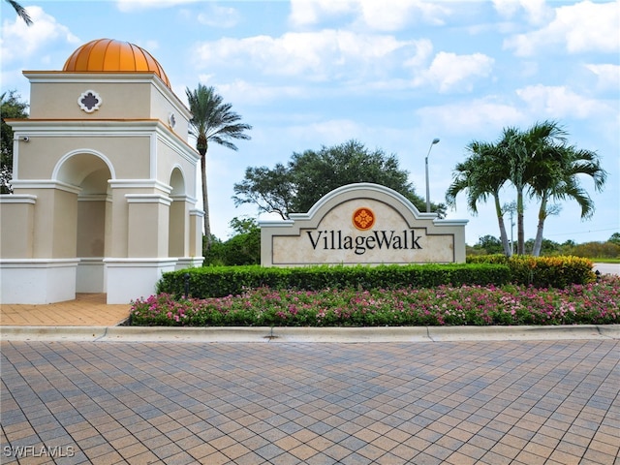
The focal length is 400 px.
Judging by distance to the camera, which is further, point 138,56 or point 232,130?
point 232,130

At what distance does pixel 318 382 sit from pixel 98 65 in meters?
11.9

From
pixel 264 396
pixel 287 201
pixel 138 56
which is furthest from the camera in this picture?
pixel 287 201

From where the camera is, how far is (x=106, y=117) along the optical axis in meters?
11.6

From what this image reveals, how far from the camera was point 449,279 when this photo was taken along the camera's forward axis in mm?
10898

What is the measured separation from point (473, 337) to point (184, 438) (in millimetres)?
5797

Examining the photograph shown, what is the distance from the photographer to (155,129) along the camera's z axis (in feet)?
36.9

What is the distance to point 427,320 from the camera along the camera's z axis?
8.03m

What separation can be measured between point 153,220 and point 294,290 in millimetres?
4379

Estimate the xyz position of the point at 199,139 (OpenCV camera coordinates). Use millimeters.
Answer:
(-7446, -6210, 26781)

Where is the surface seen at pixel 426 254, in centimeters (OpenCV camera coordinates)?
(368, 69, 1256)

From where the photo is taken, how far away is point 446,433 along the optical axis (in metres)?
3.68

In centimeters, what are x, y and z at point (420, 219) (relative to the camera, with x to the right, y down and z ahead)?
(352, -41, 1266)

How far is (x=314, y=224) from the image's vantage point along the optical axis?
41.0ft

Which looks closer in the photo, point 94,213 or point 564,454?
point 564,454

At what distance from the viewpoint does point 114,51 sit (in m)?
12.4

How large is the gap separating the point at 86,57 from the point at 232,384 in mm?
11816

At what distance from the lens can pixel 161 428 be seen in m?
3.78

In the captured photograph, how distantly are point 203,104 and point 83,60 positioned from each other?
48.0 feet

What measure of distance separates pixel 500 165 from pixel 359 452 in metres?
12.6

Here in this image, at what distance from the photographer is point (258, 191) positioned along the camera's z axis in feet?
111

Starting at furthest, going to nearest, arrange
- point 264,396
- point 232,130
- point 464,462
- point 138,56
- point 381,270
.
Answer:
point 232,130, point 138,56, point 381,270, point 264,396, point 464,462
